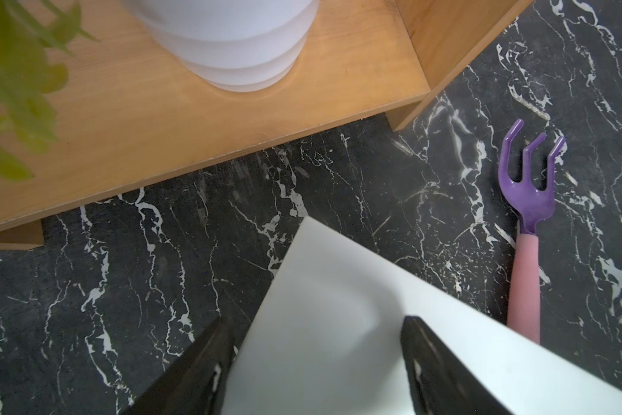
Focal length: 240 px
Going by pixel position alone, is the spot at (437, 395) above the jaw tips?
No.
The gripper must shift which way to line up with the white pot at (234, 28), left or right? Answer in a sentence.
The answer is left.
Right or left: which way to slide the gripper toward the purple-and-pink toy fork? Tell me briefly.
Looks like right.
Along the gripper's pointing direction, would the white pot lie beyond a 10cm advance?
no
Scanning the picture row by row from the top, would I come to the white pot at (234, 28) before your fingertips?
Yes.
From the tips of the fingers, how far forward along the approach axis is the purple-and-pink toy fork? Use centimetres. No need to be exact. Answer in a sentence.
That'd be 16cm.
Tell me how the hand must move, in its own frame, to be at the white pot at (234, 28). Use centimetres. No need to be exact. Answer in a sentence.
The gripper should go 4cm to the left, 10cm up and 6cm forward.
